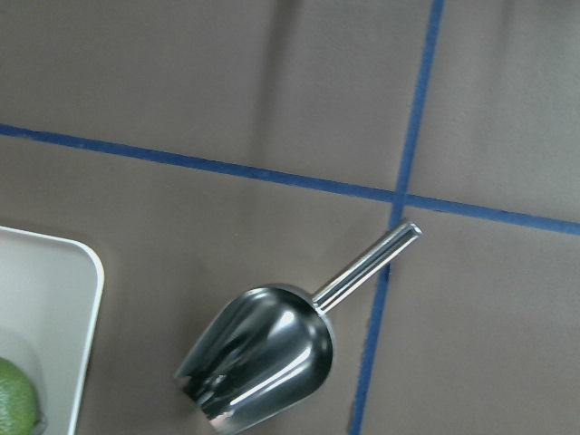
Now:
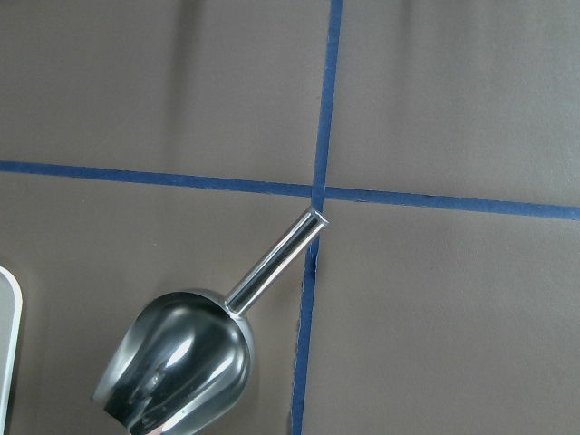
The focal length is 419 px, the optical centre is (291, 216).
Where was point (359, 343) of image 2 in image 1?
[425, 344]
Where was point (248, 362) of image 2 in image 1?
[330, 356]
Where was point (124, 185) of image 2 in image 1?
[208, 174]
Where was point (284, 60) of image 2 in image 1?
[376, 64]
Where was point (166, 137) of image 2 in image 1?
[253, 130]
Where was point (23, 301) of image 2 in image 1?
[104, 278]
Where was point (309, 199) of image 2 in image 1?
[389, 204]
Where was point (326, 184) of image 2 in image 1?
[408, 191]
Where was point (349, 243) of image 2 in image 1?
[424, 250]
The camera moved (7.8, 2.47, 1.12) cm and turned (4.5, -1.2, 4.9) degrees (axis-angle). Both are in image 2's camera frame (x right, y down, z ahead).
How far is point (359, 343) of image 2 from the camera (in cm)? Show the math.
Match in image 1: (425, 344)
Lens distortion: small
Corrected for the turn = (425, 344) rotated by (-4.5, 1.2, -4.9) degrees = (451, 369)
Shift in x = 451 - 359 = 92 px
Pixels from centre = 451 - 291 = 160 px
Depth = (focal length × move right - pixels from centre × move ahead) / shift = (419 × 7.8 - 160 × 1.12) / 92 = (3268.2 - 179.2) / 92 = 3089 / 92 = 33.6 cm
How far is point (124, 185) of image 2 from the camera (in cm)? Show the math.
Match in image 1: (208, 174)
Lens distortion: small
Corrected for the turn = (208, 174) rotated by (-4.5, 1.2, -4.9) degrees = (216, 214)
Shift in x = 216 - 124 = 92 px
Pixels from centre = 216 - 291 = -75 px
Depth = (focal length × move right - pixels from centre × move ahead) / shift = (419 × 7.8 - (-75) × 1.12) / 92 = (3268.2 - (-84)) / 92 = 3352.2 / 92 = 36.4 cm
